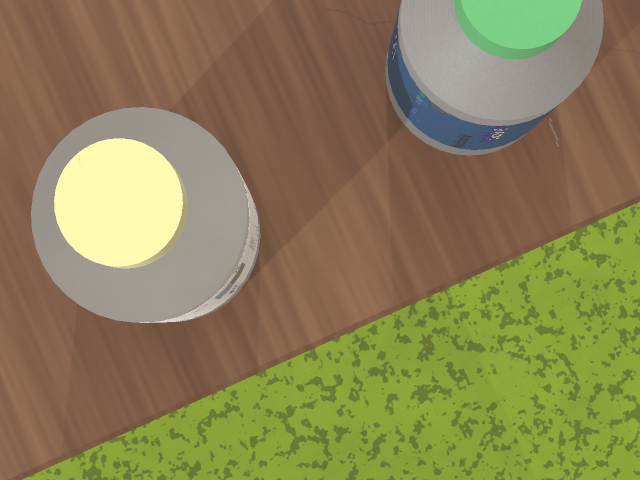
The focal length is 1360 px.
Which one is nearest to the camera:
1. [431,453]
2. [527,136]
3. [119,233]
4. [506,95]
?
[119,233]

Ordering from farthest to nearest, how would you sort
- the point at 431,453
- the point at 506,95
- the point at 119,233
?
the point at 431,453
the point at 506,95
the point at 119,233

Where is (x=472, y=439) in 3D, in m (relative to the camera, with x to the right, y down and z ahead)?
(0.124, 0.162, 1.104)

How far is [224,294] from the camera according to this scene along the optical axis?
39.1cm

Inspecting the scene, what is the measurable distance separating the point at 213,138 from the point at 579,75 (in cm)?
9.8

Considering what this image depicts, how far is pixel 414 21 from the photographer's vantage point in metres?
0.357

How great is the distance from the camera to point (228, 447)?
3.620 ft

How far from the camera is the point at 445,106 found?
366 millimetres

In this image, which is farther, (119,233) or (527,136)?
(527,136)

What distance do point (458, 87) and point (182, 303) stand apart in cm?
9.1

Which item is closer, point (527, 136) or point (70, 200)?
point (70, 200)

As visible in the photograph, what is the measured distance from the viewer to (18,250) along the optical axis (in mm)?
436

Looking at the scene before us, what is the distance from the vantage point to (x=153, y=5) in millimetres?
441

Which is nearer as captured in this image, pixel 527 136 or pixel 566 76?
pixel 566 76

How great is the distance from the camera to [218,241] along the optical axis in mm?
344

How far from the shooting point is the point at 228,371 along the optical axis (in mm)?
434

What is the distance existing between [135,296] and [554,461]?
815 mm

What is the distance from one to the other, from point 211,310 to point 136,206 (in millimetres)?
106

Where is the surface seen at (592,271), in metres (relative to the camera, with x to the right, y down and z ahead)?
(0.223, 0.026, 1.113)

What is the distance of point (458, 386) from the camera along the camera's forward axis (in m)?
1.107

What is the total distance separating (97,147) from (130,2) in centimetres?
13.6

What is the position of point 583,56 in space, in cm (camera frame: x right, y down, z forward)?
(6.9, -4.8, 35.6)

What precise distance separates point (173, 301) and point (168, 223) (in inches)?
1.43
